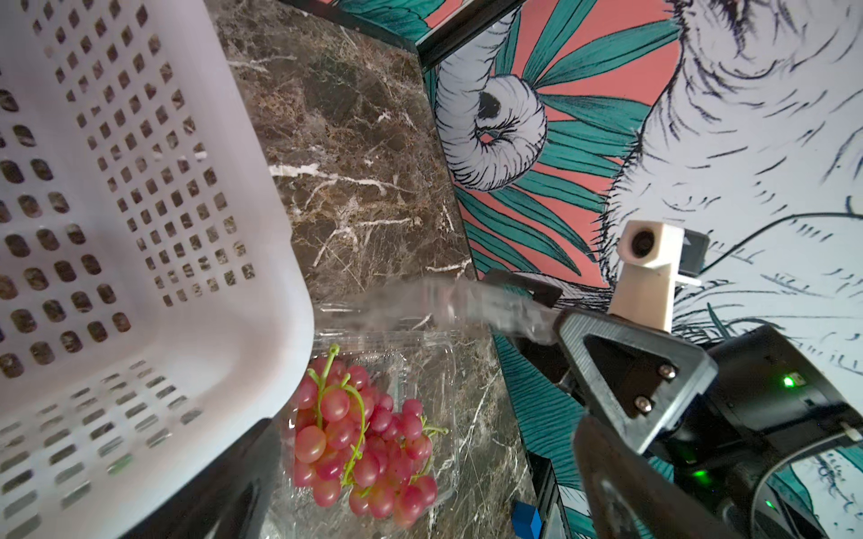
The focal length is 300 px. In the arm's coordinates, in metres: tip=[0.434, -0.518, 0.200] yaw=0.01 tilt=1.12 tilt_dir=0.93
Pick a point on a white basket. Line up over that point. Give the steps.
White basket: at (103, 442)
Going straight down, the gripper lands at: (218, 402)
Error right in the picture: about -0.060 m
Error up in the picture: about -0.005 m
Picture right, in the arm's axes = (cos(yaw), sin(yaw)) = (cos(0.01), sin(0.01)) = (1.000, 0.010)
Picture up, in the arm's axes = (-sin(yaw), cos(yaw)) = (-0.010, 1.000)
Move = error right * picture right + error up * picture up = -0.060 * (1.000, 0.010) + (-0.005) * (-0.010, 1.000) = (-0.060, -0.006) m
Target = tip + move = (0.434, -0.518) + (-0.060, -0.006) = (0.374, -0.524) m
Distance to move = sqrt((-0.060)^2 + (-0.006)^2) = 0.060 m
Lined up to begin with (within 0.02 m)? 0.060 >= 0.02, so no
